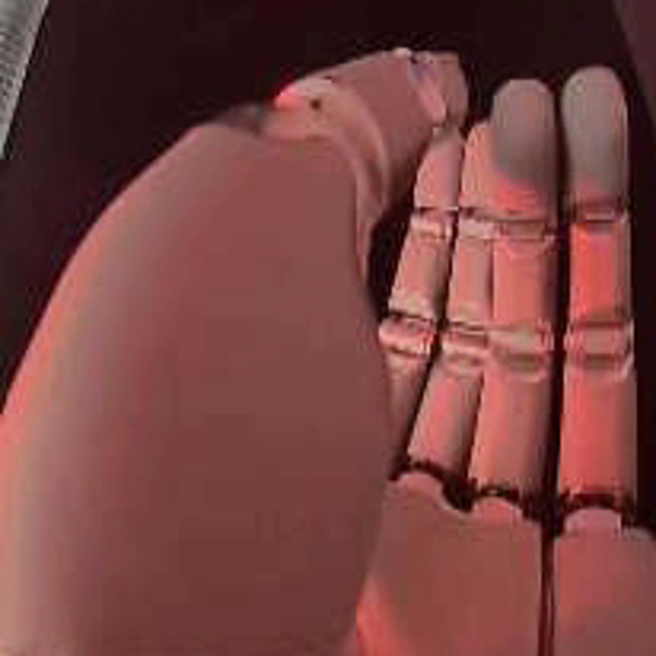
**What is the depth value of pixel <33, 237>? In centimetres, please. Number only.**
113

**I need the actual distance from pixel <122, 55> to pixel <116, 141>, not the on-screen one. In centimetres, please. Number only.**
23

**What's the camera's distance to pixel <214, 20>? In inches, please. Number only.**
35

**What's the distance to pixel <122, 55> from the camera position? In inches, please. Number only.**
41

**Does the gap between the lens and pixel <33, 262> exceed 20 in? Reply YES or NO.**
YES

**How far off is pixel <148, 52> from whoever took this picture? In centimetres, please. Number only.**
99

